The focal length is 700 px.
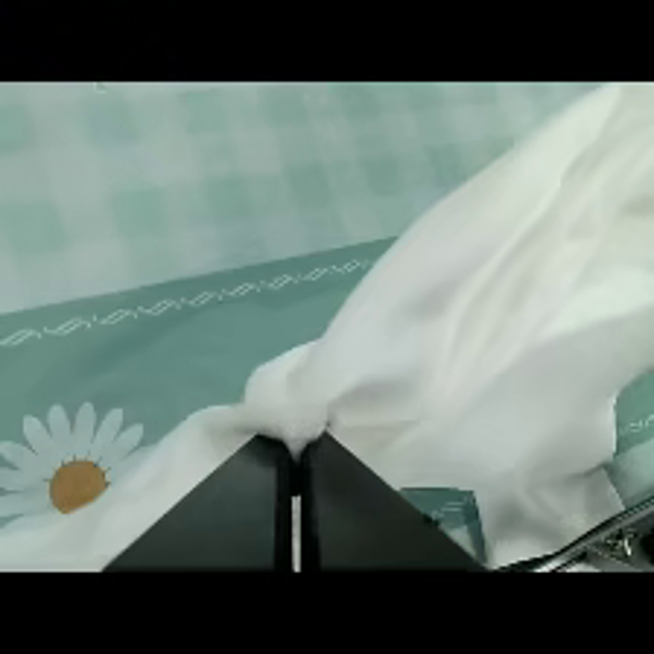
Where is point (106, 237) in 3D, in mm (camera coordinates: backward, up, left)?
(-534, 77, 151)

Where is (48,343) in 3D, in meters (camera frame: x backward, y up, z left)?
(-0.498, -0.003, 0.182)

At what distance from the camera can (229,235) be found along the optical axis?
0.577m

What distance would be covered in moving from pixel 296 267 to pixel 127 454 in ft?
0.689

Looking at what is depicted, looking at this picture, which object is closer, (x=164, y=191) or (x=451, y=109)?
(x=164, y=191)

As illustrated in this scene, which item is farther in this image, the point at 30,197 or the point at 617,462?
the point at 617,462

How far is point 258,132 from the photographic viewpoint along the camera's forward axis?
611mm

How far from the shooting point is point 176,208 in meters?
0.563

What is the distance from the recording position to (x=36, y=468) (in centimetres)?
47.5

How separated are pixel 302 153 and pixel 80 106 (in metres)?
0.190

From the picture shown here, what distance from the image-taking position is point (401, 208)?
658mm

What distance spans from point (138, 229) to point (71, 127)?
9.4cm

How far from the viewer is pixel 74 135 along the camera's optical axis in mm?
542

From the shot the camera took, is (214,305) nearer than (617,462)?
Yes

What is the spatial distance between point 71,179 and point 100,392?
0.543 ft

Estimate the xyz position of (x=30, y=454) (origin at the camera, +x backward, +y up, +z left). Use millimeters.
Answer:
(-476, -79, 186)

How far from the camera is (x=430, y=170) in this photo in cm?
68.3

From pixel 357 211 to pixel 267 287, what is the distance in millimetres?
121

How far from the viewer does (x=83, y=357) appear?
505 mm

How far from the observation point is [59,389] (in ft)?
1.618

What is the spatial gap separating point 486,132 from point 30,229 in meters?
0.462
